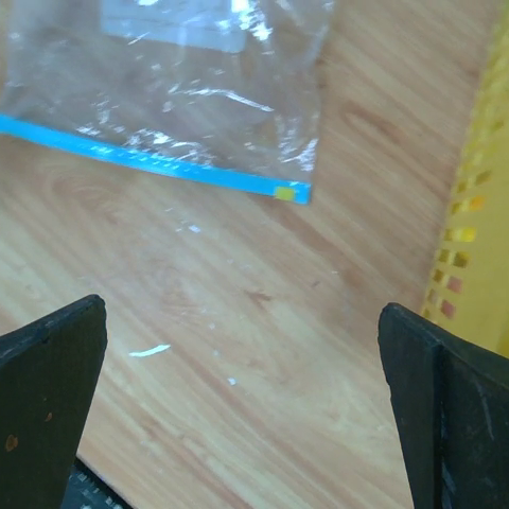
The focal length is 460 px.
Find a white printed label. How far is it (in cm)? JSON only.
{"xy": [196, 23], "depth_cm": 36.1}
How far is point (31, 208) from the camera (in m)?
0.381
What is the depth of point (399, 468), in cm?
35.5
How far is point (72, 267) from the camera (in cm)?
37.9
